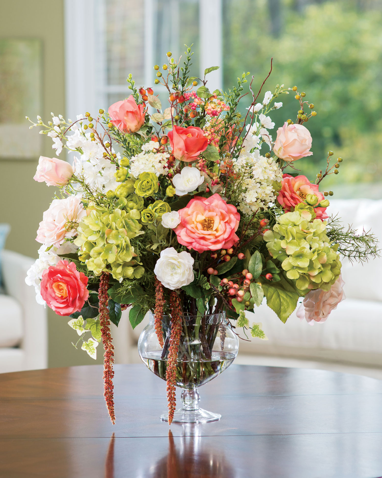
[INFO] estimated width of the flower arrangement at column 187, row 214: 61 cm
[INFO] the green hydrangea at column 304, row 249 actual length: 16 cm
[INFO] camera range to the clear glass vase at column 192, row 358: 171 cm
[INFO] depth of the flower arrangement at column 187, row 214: 160 cm
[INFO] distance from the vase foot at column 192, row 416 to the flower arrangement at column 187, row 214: 43 cm
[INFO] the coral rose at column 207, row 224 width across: 12 cm
